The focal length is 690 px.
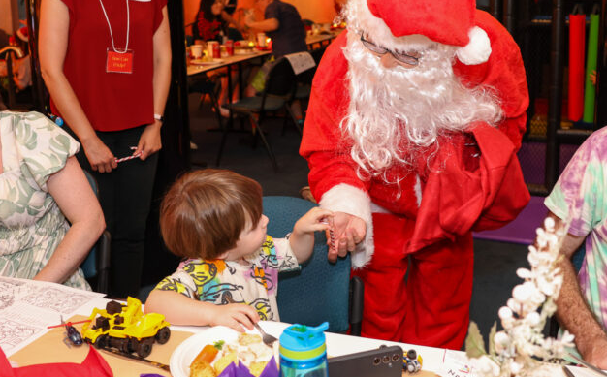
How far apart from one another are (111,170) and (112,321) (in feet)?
5.03

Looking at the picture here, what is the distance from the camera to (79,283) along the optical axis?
2.13m

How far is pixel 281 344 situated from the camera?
1181 mm

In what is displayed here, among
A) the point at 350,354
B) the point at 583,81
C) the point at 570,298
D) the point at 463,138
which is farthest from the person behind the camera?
the point at 583,81

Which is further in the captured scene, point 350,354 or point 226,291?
point 226,291

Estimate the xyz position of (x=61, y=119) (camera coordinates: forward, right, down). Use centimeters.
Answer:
(283, -95, -28)

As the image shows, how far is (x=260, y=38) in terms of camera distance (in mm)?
8004

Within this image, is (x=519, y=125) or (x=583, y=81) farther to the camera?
(x=583, y=81)

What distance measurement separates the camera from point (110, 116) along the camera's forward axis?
2.92 meters

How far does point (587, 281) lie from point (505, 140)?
459 mm

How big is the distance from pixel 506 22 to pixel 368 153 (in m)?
2.88

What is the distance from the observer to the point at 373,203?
213cm

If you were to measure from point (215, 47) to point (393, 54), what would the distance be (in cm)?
523

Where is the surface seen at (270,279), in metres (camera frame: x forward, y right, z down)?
(1.92, -0.09, 0.25)

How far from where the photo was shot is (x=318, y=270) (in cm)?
193

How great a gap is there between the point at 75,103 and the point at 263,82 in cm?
376

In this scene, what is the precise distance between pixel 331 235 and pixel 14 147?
958mm

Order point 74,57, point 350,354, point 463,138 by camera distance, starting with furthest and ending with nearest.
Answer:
point 74,57 → point 463,138 → point 350,354

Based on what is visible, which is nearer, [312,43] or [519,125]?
[519,125]

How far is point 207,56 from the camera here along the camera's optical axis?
267 inches

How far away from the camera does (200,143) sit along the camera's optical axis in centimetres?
716

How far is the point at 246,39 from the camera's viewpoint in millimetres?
8837

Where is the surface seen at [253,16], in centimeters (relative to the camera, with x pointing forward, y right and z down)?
(788, -57, -196)
